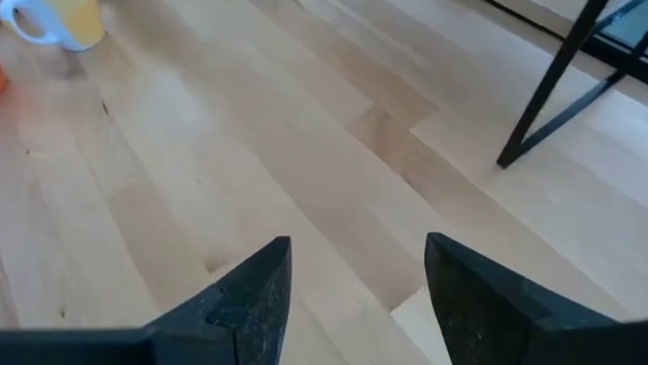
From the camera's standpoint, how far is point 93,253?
316mm

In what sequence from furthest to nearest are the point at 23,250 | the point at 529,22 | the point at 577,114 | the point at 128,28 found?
the point at 128,28 → the point at 529,22 → the point at 577,114 → the point at 23,250

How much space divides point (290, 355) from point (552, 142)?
0.309 metres

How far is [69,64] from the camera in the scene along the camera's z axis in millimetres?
467

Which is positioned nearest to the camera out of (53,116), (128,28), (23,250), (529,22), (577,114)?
(23,250)

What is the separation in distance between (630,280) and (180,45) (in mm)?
529

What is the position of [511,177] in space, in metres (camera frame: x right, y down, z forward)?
(0.172, -0.004, 0.334)

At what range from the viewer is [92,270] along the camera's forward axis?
12.08 inches

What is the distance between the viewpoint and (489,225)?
1.011 feet

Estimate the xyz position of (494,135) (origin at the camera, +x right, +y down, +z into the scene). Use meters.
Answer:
(0.169, -0.047, 0.364)

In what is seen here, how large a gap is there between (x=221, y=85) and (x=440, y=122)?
0.250m

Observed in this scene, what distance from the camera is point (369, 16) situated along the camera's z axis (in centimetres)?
48.9

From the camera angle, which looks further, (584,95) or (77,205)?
(584,95)

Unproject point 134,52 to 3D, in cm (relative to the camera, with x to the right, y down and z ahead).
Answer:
(-24.4, -16.7, 47.5)

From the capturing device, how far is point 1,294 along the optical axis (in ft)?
0.984

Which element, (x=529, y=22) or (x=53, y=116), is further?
(x=529, y=22)

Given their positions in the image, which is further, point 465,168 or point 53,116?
point 53,116

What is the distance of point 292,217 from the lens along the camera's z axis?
1.067 ft

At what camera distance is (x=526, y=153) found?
0.348 metres

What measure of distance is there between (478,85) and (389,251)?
0.225 metres

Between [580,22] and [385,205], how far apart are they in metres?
0.187

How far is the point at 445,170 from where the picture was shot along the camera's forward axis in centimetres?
34.4

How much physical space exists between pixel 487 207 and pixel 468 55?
0.681 ft
